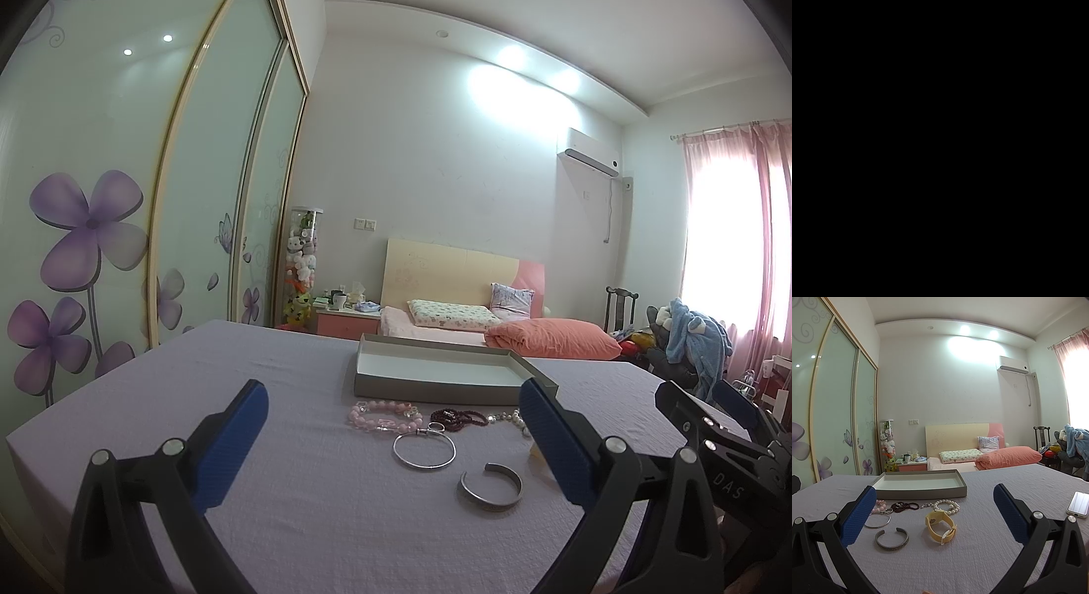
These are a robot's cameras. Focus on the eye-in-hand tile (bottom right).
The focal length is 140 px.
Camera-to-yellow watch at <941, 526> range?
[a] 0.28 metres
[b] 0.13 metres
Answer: [a]
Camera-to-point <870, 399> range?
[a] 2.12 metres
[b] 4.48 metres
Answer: [a]
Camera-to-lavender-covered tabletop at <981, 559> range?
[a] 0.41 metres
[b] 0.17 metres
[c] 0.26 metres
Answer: [b]
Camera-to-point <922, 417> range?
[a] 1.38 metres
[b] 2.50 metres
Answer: [b]
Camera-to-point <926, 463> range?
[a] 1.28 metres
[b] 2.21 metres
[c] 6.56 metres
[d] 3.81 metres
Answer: [b]
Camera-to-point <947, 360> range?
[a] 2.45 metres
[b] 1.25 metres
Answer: [a]
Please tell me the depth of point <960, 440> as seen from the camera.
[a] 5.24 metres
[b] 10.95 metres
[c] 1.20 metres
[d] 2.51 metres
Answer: [d]
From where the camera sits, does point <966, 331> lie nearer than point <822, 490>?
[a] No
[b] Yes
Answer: [a]
